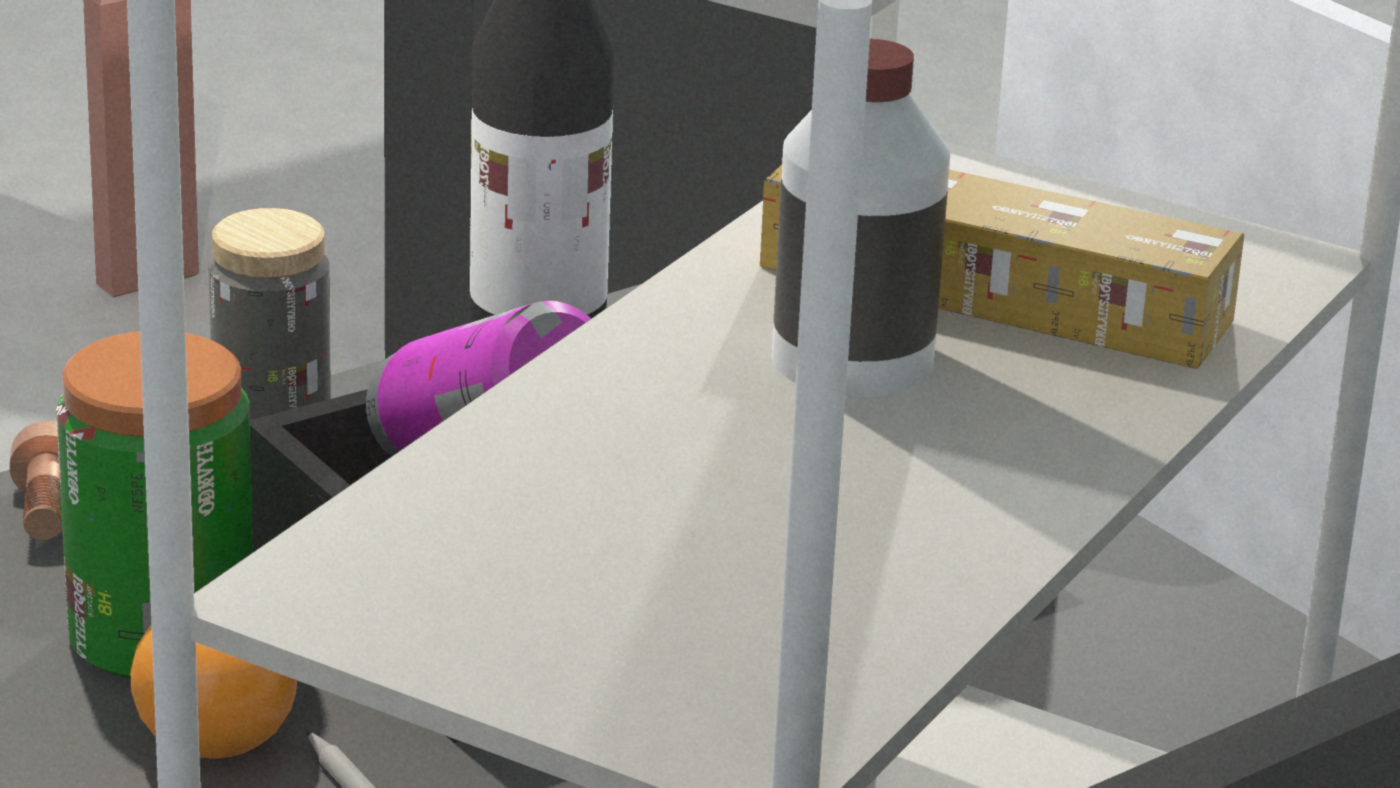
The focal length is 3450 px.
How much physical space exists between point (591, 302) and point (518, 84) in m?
0.140

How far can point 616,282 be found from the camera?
3.462 meters

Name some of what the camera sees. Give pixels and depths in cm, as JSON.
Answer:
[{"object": "bottle", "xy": [883, 236], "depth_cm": 127.1}, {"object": "box", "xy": [1076, 268], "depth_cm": 133.7}]

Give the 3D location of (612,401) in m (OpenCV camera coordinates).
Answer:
(-0.033, 0.003, 1.291)

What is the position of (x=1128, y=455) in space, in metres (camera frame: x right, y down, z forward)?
(0.158, 0.023, 1.269)

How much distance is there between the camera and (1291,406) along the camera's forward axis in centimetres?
202.5

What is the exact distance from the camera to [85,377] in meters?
1.578

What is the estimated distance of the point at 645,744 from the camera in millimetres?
1087

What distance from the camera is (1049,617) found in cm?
170.7

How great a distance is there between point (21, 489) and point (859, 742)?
783 mm

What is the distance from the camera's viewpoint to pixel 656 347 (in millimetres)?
1331

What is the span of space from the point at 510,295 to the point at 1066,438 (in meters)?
0.649

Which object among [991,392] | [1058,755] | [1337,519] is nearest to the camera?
[991,392]

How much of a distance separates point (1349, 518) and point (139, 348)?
0.559m

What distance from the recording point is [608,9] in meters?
3.313

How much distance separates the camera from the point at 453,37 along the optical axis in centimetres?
325.4

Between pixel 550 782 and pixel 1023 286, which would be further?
pixel 550 782

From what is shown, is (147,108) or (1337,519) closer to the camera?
(147,108)
